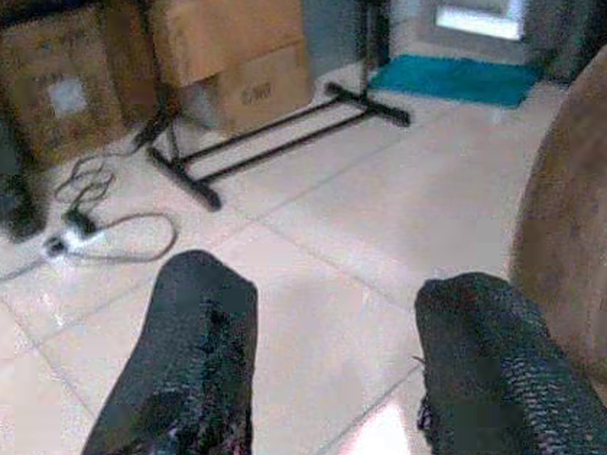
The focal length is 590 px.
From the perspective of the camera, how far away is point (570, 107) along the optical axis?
1.505 ft

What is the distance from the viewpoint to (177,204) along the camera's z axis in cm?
136.4

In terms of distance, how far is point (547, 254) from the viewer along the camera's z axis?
1.495 ft

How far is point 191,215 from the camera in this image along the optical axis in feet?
4.34

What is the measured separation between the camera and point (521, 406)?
65 mm

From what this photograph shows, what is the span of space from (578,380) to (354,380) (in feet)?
2.94

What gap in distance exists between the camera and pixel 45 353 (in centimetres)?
103.2

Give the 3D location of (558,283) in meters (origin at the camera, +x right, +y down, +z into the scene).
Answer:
(0.198, 0.044, 0.457)

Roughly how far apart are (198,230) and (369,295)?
42.0cm

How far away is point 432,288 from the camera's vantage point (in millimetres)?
100

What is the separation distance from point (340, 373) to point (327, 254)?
29.6 centimetres

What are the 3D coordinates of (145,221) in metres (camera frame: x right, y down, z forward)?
(-0.357, -0.012, 1.317)

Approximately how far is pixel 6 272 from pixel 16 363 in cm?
27.8

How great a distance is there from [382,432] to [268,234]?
76.9 cm

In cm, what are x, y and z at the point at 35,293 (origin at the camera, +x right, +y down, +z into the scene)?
(-53.6, 13.3, 115.7)

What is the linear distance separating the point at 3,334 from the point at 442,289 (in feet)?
3.79

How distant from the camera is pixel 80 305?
1.12 m

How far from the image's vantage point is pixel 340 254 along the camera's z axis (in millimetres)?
1180
